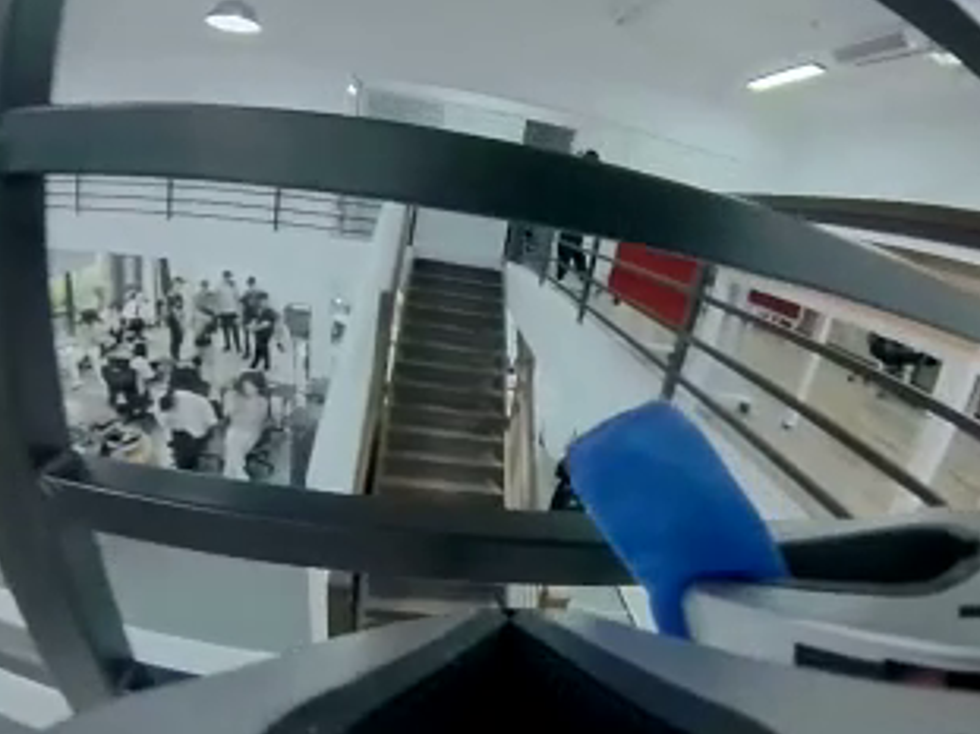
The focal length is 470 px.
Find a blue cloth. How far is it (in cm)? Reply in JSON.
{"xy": [653, 483], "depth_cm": 17.6}
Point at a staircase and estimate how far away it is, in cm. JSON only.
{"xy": [442, 411], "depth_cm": 475.8}
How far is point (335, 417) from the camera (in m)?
2.658
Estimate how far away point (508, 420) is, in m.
4.833
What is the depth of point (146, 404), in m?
5.529
